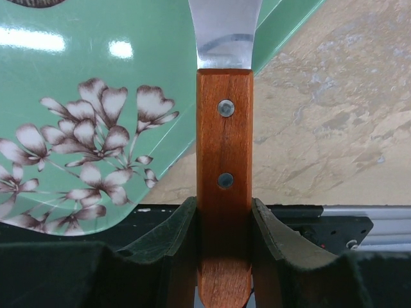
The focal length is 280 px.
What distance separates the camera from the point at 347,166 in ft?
0.804

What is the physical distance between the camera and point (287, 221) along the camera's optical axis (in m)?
0.272

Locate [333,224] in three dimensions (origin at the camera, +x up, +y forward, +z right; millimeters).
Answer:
(-77, 288, 137)

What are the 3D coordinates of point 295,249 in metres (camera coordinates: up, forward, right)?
(-0.027, 0.076, 0.025)

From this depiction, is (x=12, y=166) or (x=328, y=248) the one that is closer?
(x=12, y=166)

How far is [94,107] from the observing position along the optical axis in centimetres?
17.4

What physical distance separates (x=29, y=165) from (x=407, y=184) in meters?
0.342

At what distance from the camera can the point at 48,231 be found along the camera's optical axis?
0.209 metres

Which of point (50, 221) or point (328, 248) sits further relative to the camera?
point (328, 248)

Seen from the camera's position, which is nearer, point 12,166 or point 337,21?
point 337,21

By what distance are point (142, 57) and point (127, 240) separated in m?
0.164

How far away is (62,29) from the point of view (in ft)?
0.478

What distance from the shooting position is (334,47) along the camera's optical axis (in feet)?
0.571

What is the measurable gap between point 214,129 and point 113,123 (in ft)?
0.310

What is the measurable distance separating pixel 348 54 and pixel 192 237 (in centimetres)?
16.1

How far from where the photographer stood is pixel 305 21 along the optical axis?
0.159 meters

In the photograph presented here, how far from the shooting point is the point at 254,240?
106mm
